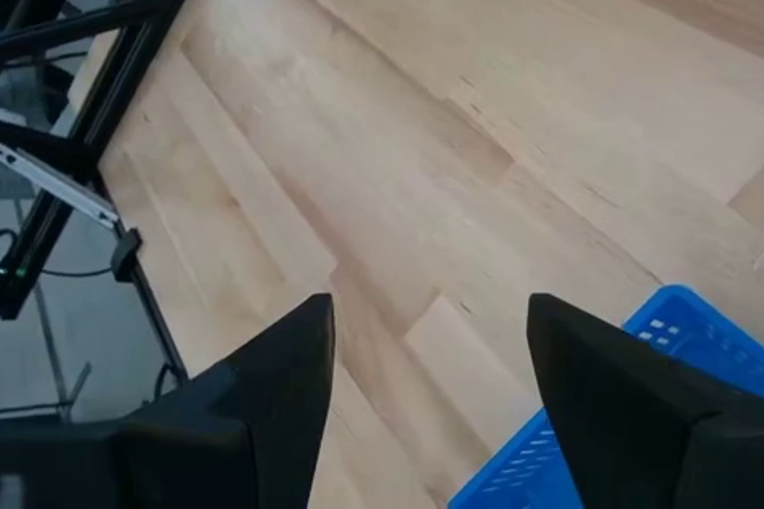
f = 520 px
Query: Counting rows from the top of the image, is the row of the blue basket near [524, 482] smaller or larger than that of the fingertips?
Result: Larger
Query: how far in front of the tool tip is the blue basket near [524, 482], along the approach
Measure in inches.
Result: About 4.5 inches
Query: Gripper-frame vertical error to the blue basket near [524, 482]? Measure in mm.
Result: Down: 170 millimeters
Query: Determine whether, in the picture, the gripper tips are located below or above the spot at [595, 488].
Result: Above
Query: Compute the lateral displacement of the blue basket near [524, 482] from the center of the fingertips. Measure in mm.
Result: Right: 61 millimeters
